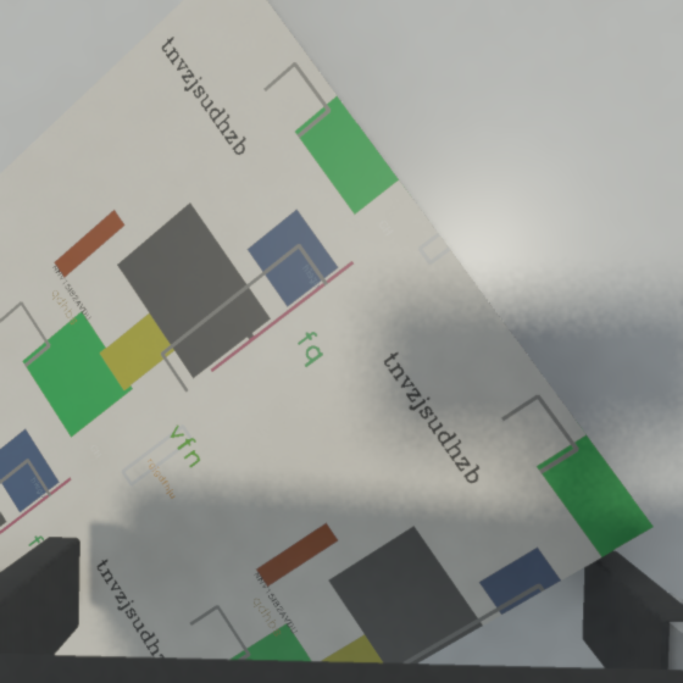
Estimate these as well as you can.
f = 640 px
Q: How far into the scene is the book seen at column 267, row 376, counting from the camera? Report lengths in m.
A: about 0.138 m
Q: Which one is farther, camera-wise: the spot at column 55, row 267 or the spot at column 451, row 320?
A: the spot at column 55, row 267
Q: Camera-to-spot at column 590, row 238 range? Report lengths in m.
A: about 0.141 m
Q: At what distance from the camera does the spot at column 201, row 512 appear? Report lengths in m.
A: about 0.143 m
Q: What's the length of the vector from the book seen at column 267, row 376 to the spot at column 151, row 46? Report lengths in m.
A: about 0.076 m
Q: Are the camera and the spot at column 165, row 50 separated by more than 0.09 m? True or false?
A: true
Q: Estimate how far from the lens the spot at column 151, row 46 is. Report lengths in m.
A: about 0.141 m
Q: Please tell me the depth of the spot at column 543, row 110 as seen from the camera. Report lengths in m.
A: about 0.142 m
